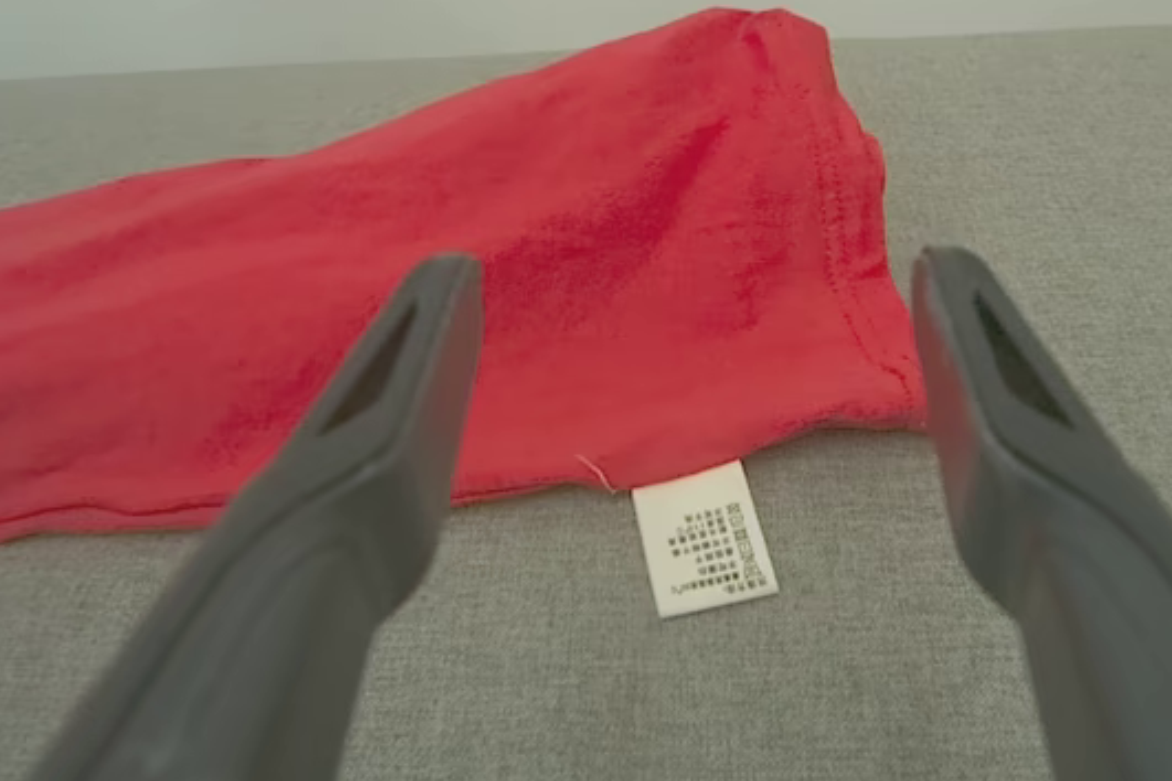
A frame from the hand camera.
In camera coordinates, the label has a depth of 24.0 centimetres.
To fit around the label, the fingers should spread 2.6 centimetres.
